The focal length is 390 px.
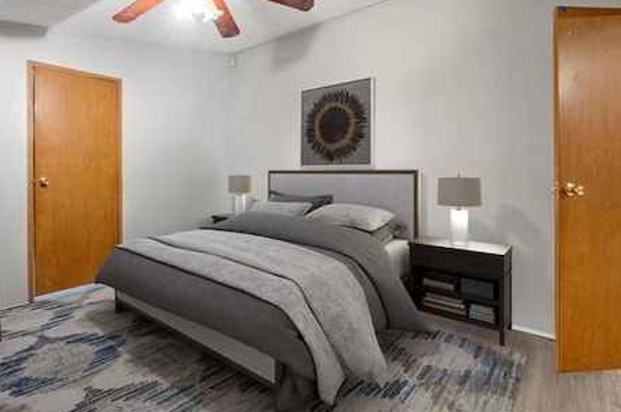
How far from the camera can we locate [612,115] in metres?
2.36

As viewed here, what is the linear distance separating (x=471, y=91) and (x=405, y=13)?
3.10 feet

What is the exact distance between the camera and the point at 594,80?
2.35m

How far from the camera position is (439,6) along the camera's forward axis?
3.17 m

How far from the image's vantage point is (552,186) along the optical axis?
2581mm

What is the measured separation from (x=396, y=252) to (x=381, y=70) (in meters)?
1.67

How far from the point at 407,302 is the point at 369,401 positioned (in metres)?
0.70

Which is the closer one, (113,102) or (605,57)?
(605,57)

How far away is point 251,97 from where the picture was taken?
15.8 feet

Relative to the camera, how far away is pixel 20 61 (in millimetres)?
3334

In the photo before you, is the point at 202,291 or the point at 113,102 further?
the point at 113,102

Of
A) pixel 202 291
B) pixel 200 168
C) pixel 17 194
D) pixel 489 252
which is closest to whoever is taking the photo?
pixel 202 291

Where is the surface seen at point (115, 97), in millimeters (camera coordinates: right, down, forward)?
(-2117, -1182, 3979)

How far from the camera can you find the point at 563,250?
7.98ft

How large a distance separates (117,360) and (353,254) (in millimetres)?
1652

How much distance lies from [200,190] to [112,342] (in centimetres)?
243

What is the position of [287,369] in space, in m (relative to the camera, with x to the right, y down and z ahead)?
(-0.12, 0.79, 1.97)

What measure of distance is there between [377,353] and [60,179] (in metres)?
3.38

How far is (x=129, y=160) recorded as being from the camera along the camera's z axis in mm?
4143

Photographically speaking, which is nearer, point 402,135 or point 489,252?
point 489,252

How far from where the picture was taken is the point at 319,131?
4.10 meters

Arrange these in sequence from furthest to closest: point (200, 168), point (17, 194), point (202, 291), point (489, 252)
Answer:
point (200, 168) > point (17, 194) > point (489, 252) > point (202, 291)

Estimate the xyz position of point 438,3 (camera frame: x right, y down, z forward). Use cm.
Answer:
(104, -168, 318)
